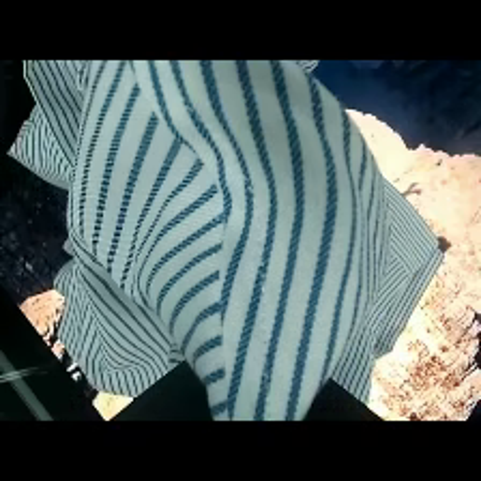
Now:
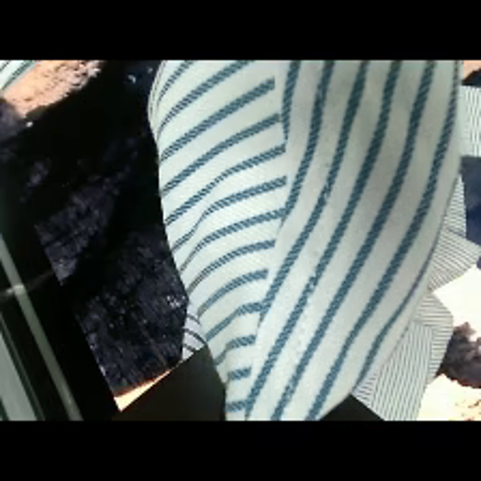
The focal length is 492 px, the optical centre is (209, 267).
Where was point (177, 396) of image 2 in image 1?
on the gripper
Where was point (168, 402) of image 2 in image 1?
on the gripper
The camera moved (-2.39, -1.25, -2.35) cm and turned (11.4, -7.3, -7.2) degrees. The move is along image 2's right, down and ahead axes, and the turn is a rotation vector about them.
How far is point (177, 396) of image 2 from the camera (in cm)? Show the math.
In image 1: it moves with the camera, so can't triangulate
Depth by eye ≈ 11.1 cm
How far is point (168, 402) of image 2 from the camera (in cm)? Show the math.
In image 1: it moves with the camera, so can't triangulate
Depth by eye ≈ 10.8 cm
